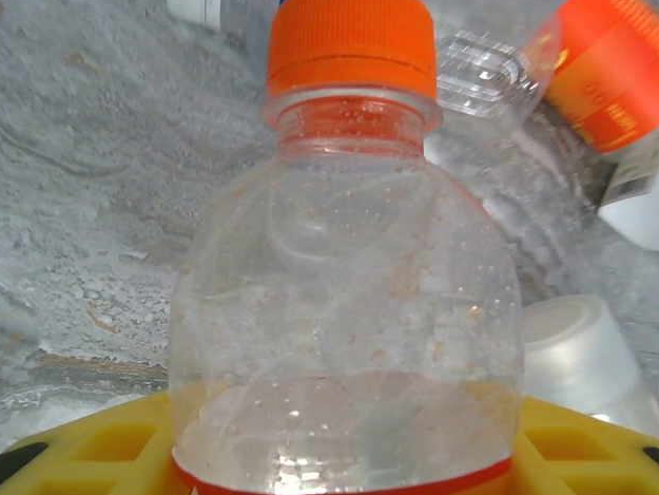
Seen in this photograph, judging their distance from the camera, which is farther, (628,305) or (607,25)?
(628,305)

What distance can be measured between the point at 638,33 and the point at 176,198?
0.226 metres

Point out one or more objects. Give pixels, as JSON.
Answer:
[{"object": "clear bottle", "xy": [346, 312]}]

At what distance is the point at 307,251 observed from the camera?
66mm

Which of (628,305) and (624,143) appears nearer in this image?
(624,143)

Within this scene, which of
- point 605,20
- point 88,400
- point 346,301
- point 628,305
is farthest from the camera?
point 628,305

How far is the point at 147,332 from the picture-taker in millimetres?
175

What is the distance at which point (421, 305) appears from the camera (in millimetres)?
65

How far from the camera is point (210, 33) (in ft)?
0.646

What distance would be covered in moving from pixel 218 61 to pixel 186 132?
0.127ft

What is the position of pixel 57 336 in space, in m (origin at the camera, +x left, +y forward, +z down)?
(0.109, 0.166, 0.036)

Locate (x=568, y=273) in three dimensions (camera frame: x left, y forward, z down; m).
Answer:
(-0.139, 0.237, 0.015)

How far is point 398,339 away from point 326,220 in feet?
0.073

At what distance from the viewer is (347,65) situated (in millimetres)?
76

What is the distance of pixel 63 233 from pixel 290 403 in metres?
0.156

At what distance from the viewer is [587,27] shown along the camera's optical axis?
0.192 m

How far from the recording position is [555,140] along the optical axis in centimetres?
24.5

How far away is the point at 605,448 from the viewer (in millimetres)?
62
